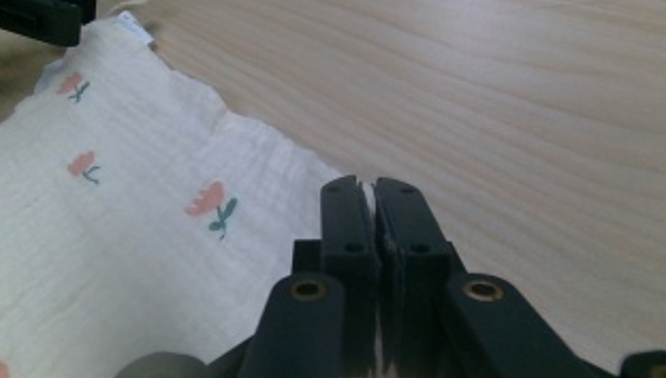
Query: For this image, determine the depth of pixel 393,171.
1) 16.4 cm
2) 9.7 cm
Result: 1
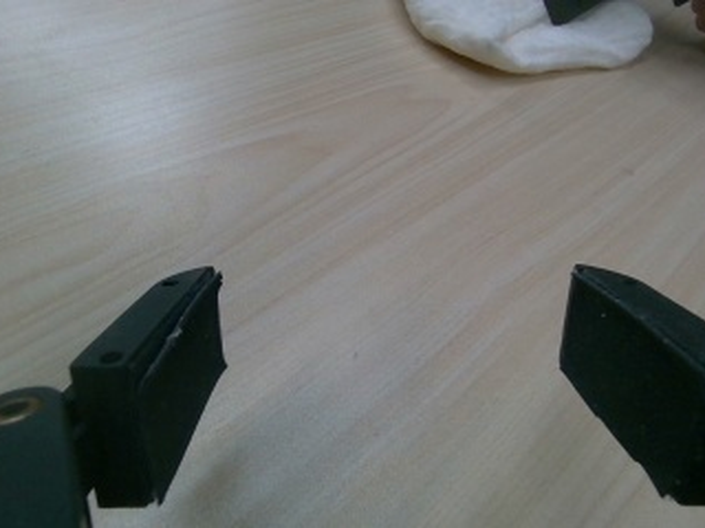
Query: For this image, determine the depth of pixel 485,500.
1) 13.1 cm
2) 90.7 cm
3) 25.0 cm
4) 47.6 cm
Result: 1
